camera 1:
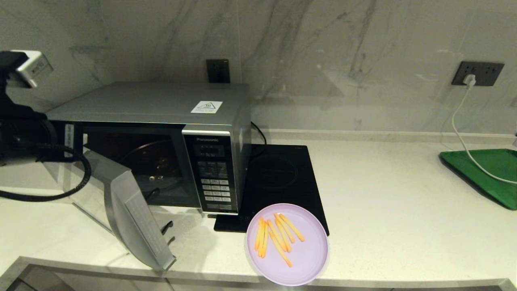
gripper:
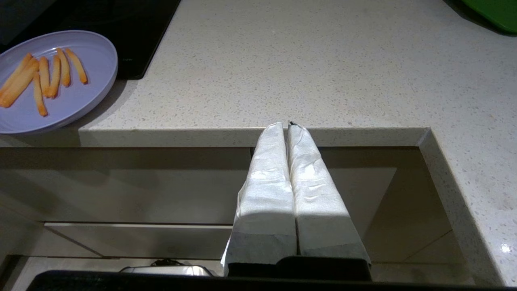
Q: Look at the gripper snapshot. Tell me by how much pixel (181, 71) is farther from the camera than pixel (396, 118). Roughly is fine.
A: It's 2 in farther away.
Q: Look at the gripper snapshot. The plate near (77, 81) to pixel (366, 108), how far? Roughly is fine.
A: 15 in
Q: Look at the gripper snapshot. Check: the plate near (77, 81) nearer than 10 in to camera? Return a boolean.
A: false
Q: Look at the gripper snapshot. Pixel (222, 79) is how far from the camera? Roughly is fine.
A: 14 in from the camera.
